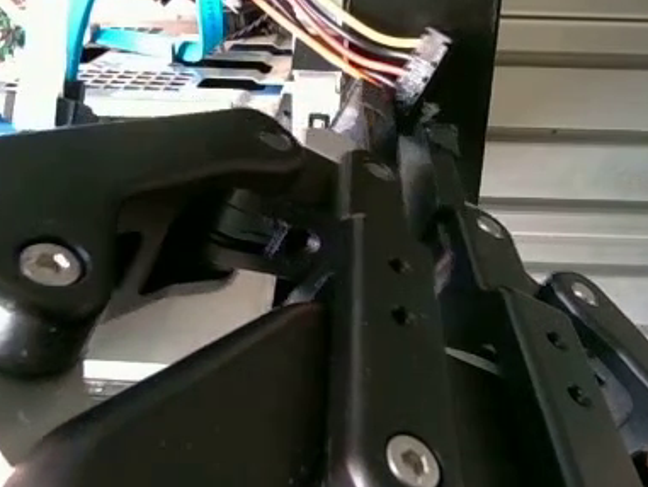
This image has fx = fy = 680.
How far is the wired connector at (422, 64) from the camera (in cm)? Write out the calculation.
Real span ≈ 1.9 cm
Endpoints: (401, 104), (440, 32)
Span in the image = sqrt((440 - 401)^2 + (104 - 32)^2) = 82 px
Distance from the camera = focal length * real span / span in the image = 680 * 1.9 / 82 = 15.8 cm
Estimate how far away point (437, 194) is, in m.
0.141
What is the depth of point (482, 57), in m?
0.160
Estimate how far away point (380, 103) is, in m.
0.153
